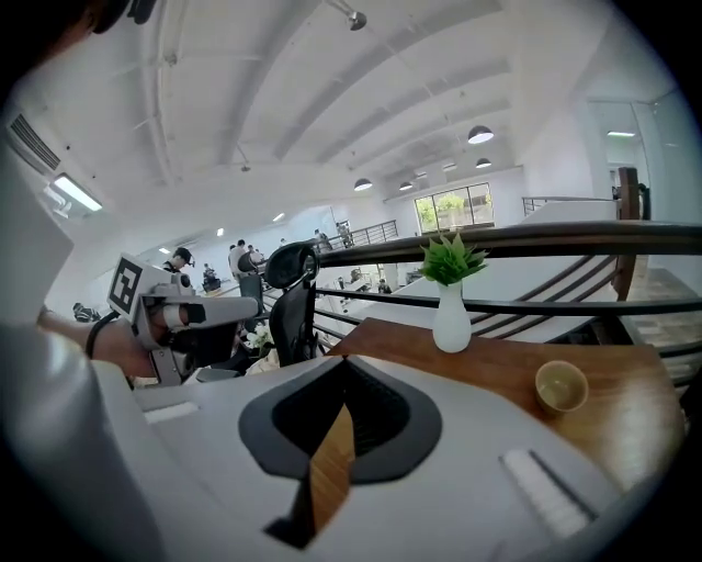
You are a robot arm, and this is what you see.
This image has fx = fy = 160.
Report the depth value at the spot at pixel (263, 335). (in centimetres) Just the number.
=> 95.2
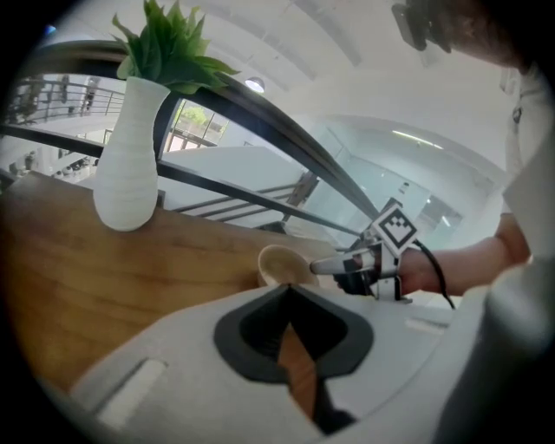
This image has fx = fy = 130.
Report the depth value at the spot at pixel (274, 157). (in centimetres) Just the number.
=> 182.8
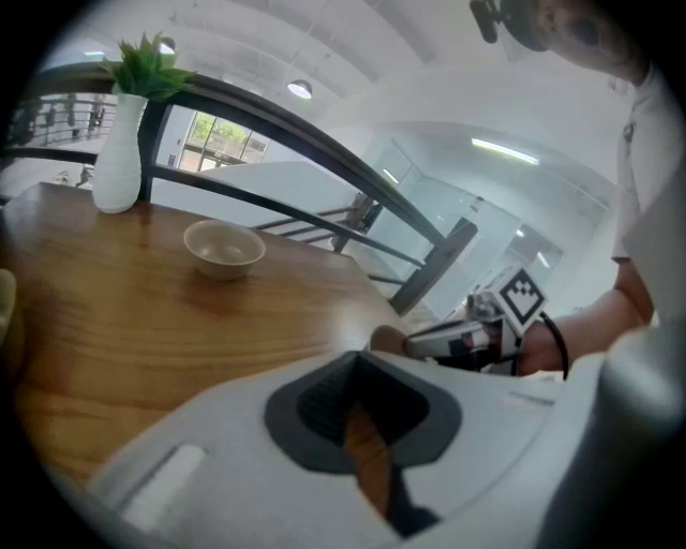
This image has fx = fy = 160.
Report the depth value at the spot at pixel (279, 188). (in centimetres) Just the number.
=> 161.0
